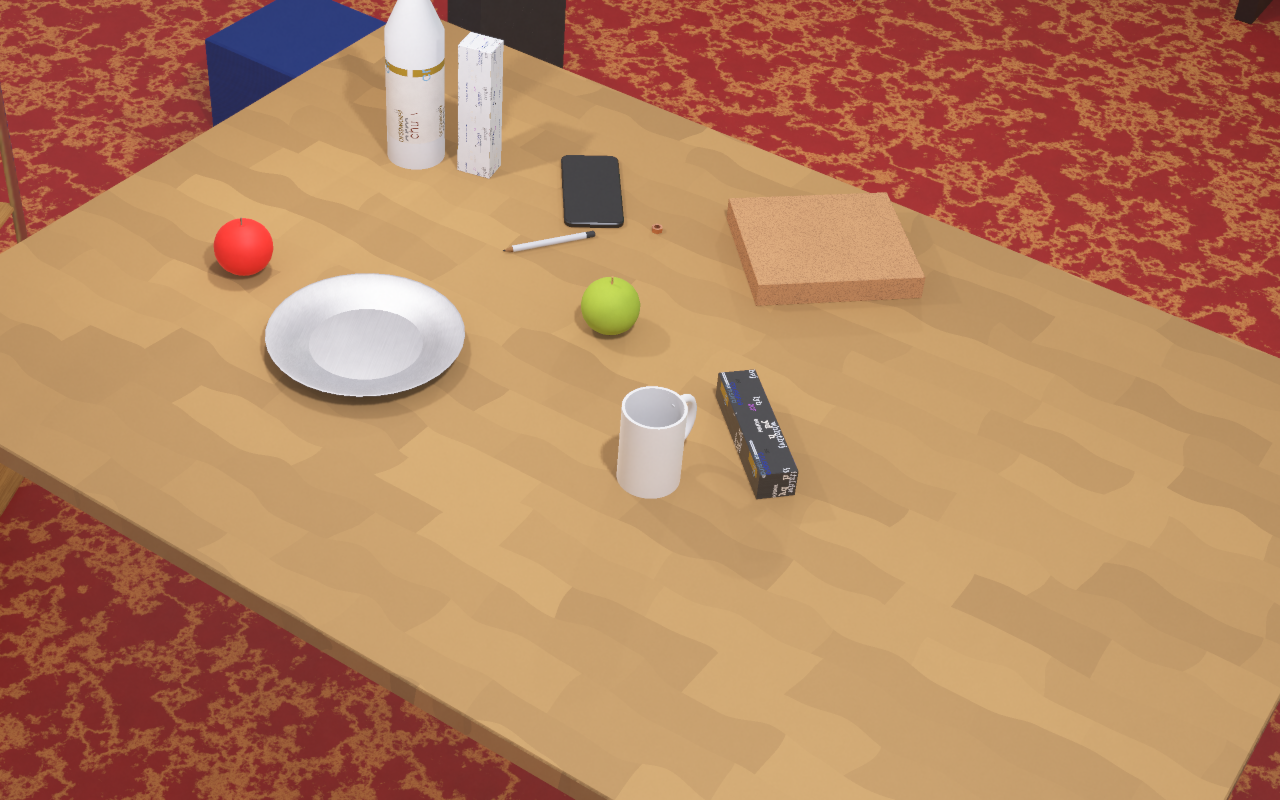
### Straight-line distance, the box at (756, 434) to the phone at (591, 191)?
A: 1.1 metres
B: 0.5 metres
B

### camera to the phone at (591, 191) distance pls
A: 1.2 metres
B: 2.5 metres
C: 5.1 metres
B

### In this picture, how far from the camera is the spot at pixel (618, 470)?
A: 4.5 metres
B: 2.0 metres
B

### Find the distance between the pen at (551, 241) and the spot at pixel (1214, 246).
A: 3.3 metres
B: 0.6 metres
C: 1.9 metres
D: 1.1 metres
C

### Between the spot at pixel (703, 554) and the spot at pixel (592, 321), how far is it?
A: 0.4 metres
B: 0.2 metres
A

